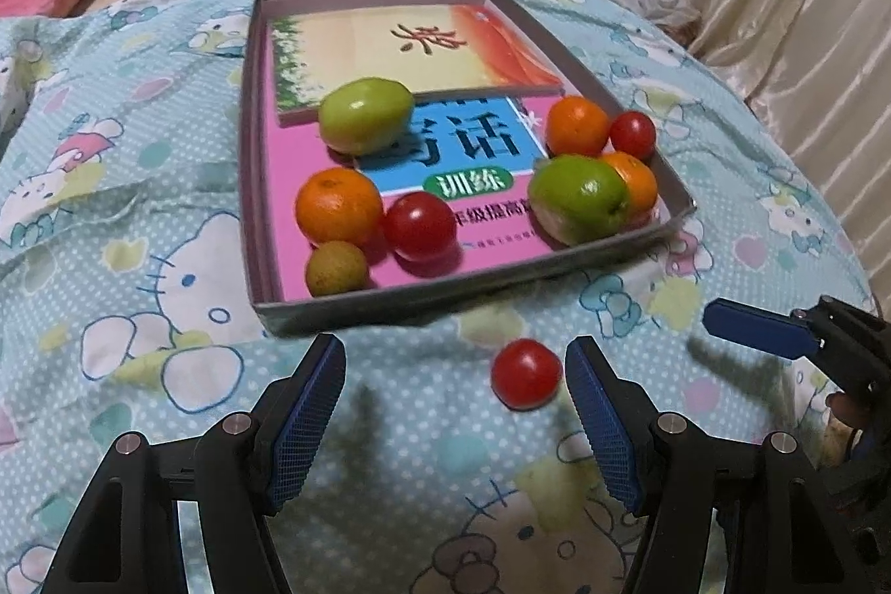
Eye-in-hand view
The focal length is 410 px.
> If the photo were cut along a vertical line running between the small yellow-brown fruit located at (338, 269) and the loose red tomato located at (525, 374), which piece would hold the small yellow-brown fruit located at (338, 269), the right or left one?
Left
> To pan the camera from the small yellow-brown fruit located at (338, 269) toward the loose red tomato located at (525, 374), which way should it turn, left or right?
Right
